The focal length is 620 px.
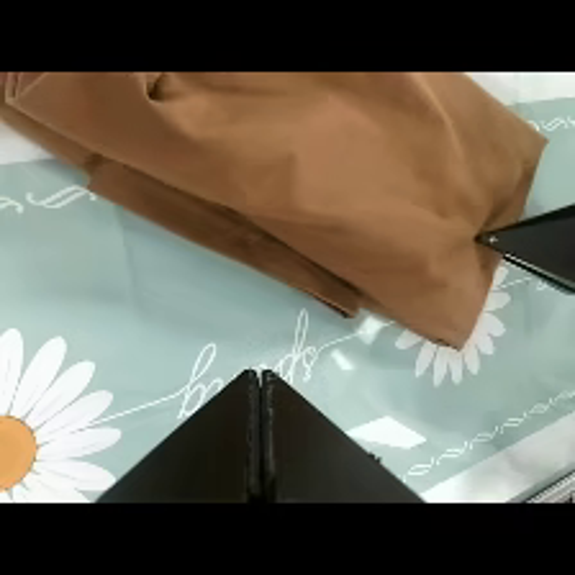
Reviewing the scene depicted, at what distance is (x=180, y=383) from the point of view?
333 mm

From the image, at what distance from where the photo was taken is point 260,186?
1.106 ft

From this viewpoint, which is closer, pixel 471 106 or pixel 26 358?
pixel 26 358

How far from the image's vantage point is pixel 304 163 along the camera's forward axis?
350 millimetres

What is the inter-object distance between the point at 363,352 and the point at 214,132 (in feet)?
0.558

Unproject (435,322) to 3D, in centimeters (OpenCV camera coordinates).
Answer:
(11.3, 1.7, 41.7)

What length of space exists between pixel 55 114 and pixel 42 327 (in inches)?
3.92

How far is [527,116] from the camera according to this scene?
459mm

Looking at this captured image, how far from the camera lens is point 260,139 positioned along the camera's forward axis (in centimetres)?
33.4

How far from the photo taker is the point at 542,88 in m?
0.465

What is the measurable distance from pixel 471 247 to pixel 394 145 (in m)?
0.095

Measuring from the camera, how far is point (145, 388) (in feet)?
1.060

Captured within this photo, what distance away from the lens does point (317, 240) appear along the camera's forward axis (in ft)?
1.183

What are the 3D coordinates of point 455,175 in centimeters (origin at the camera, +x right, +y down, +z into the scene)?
(12.8, -8.3, 42.2)

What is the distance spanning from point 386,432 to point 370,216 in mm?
147

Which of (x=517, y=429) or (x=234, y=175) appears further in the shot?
(x=517, y=429)

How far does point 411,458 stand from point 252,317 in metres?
0.167

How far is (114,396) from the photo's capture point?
1.033 ft

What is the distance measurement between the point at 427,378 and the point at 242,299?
0.160 m

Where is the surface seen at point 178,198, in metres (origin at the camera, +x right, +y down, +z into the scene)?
(-0.047, -0.052, 0.322)

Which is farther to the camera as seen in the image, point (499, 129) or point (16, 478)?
point (499, 129)
